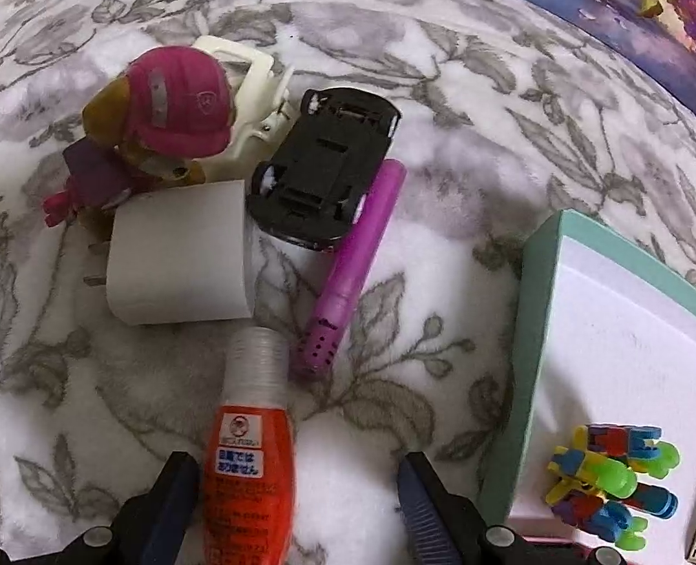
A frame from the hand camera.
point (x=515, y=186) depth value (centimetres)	16
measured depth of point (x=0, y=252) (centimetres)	12
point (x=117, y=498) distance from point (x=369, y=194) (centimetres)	13
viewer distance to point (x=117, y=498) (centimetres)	10
